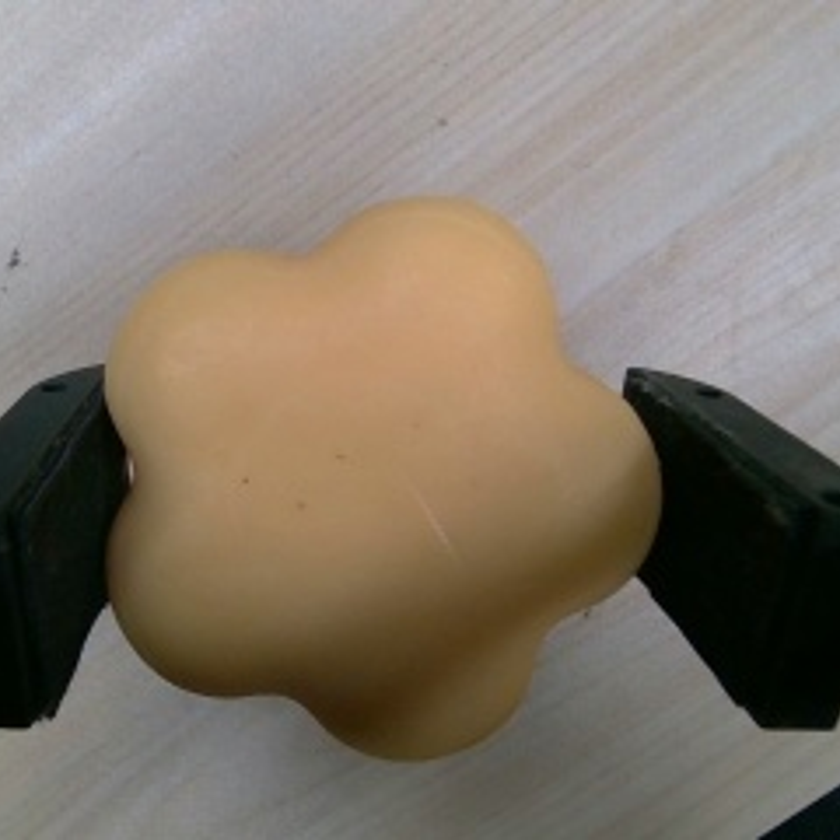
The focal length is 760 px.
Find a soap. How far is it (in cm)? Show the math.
Location: (390, 505)
Edge pixels: (111, 565), (633, 417)
Span in the image = √((633 − 111)² + (565 − 417)²) = 543 px
Actual span ≈ 6.1 cm
Distance from the camera = focal length × actual span ÷ span in the image = 760 × 6.1 ÷ 543 = 8.5 cm
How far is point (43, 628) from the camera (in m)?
0.073
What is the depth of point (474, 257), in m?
0.083
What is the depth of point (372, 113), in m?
0.133
